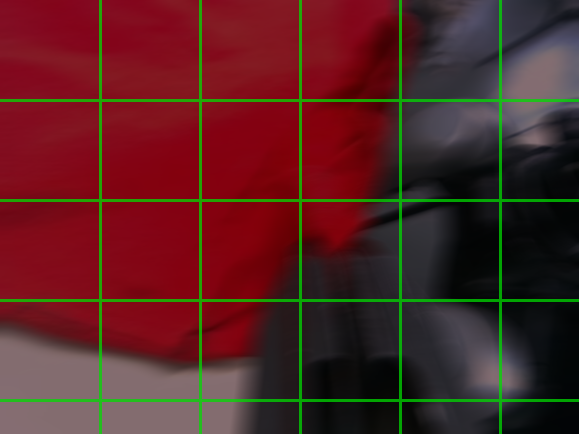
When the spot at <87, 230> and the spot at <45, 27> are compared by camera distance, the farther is the spot at <45, 27>.
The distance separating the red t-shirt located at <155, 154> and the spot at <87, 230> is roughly 3.8 cm.
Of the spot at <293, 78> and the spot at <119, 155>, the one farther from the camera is the spot at <293, 78>.
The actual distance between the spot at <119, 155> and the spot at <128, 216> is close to 2.5 cm.
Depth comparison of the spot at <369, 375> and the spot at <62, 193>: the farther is the spot at <62, 193>.
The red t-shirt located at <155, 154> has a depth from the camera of 13.9 cm.
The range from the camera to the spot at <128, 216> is 12.6 cm.
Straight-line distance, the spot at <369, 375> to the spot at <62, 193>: 11.7 cm.
